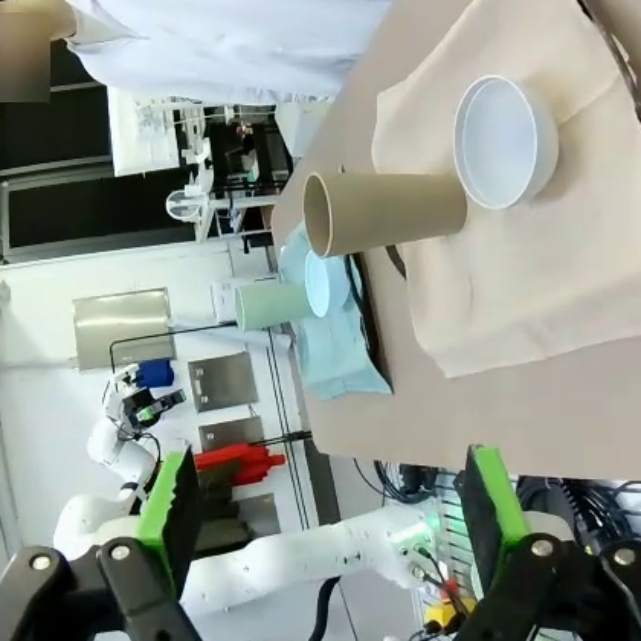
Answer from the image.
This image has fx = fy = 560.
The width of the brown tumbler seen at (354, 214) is 7 centimetres.
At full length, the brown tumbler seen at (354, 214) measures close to 17 centimetres.
